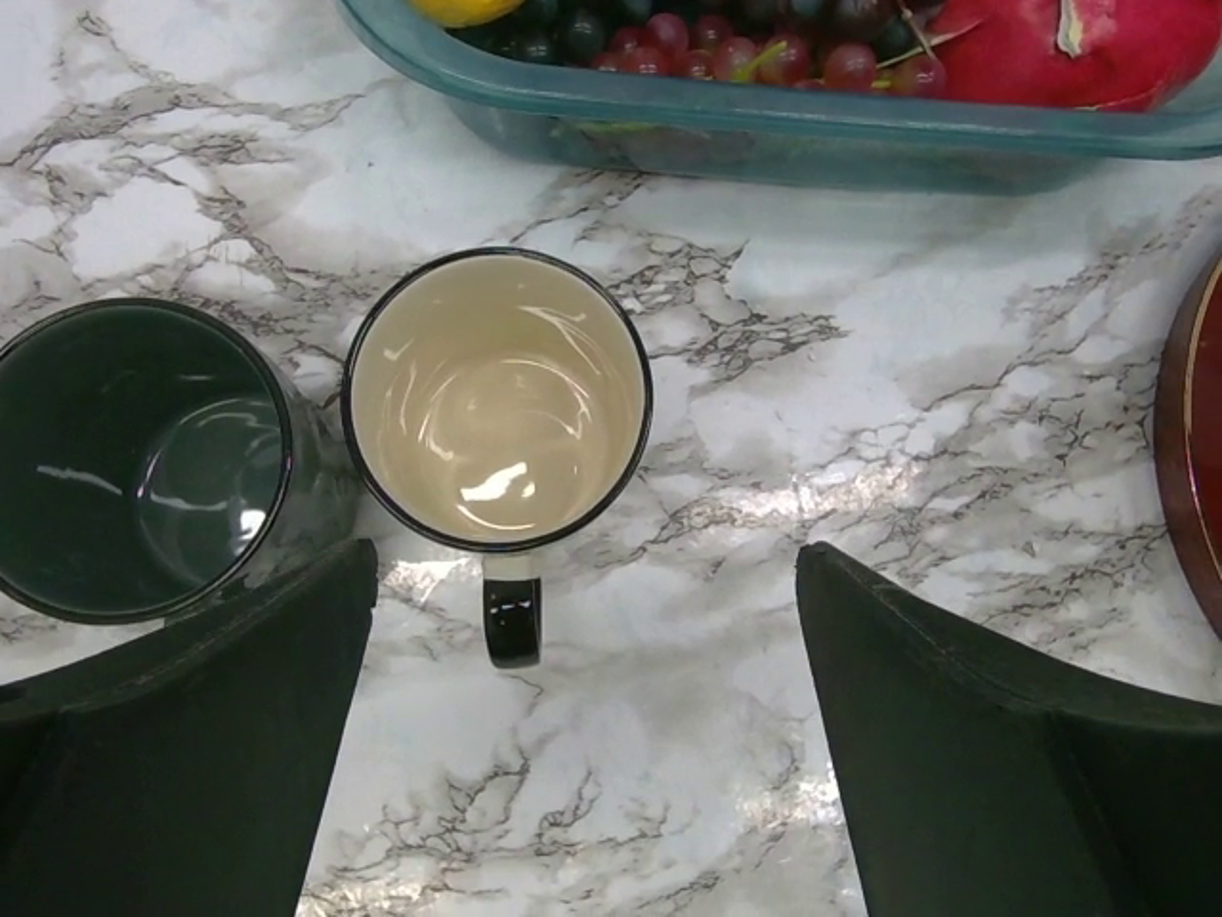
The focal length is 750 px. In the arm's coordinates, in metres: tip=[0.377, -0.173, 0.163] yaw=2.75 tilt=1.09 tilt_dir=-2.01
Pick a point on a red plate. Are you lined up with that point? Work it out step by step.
Red plate: at (1190, 377)
Going straight down, the gripper lands at: (564, 594)
Offset right in the picture ≈ 0.250 m
Offset up in the picture ≈ 0.085 m
Picture right, in the arm's axes = (cos(yaw), sin(yaw)) = (cos(2.75), sin(2.75)) = (-0.924, 0.382)
Picture up, in the arm's axes = (-sin(yaw), cos(yaw)) = (-0.382, -0.924)
Move = offset right × picture right + offset up × picture up = 0.250 × (-0.924, 0.382) + 0.085 × (-0.382, -0.924) = (-0.263, 0.017) m
New position = tip + move = (0.377, -0.173) + (-0.263, 0.017) = (0.114, -0.156) m
Length of the move = √((-0.263)² + 0.017²) = 0.264 m
Lined up (within 0.02 m)? 0.264 ≥ 0.02, so no
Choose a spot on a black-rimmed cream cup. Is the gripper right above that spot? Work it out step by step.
Black-rimmed cream cup: at (499, 386)
Going straight down, the gripper lands at: (564, 594)
Offset right in the picture ≈ -0.027 m
Offset up in the picture ≈ 0.080 m
Picture right, in the arm's axes = (cos(yaw), sin(yaw)) = (cos(2.75), sin(2.75)) = (-0.924, 0.382)
Picture up, in the arm's axes = (-sin(yaw), cos(yaw)) = (-0.382, -0.924)
Move = offset right × picture right + offset up × picture up = -0.027 × (-0.924, 0.382) + 0.080 × (-0.382, -0.924) = (-0.006, -0.084) m
New position = tip + move = (0.377, -0.173) + (-0.006, -0.084) = (0.371, -0.257) m
Length of the move = √((-0.006)² + (-0.084)²) = 0.084 m
Lined up (within 0.02 m)? 0.084 ≥ 0.02, so no
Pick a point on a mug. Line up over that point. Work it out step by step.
Mug: at (172, 476)
Going straight down, the gripper lands at: (564, 594)
Offset right in the picture ≈ -0.146 m
Offset up in the picture ≈ 0.042 m
Picture right, in the arm's axes = (cos(yaw), sin(yaw)) = (cos(2.75), sin(2.75)) = (-0.924, 0.382)
Picture up, in the arm's axes = (-sin(yaw), cos(yaw)) = (-0.382, -0.924)
Move = offset right × picture right + offset up × picture up = -0.146 × (-0.924, 0.382) + 0.042 × (-0.382, -0.924) = (0.119, -0.095) m
New position = tip + move = (0.377, -0.173) + (0.119, -0.095) = (0.496, -0.268) m
Length of the move = √(0.119² + (-0.095)²) = 0.152 m
Lined up before moving (within 0.02 m)? 0.152 ≥ 0.02, so no
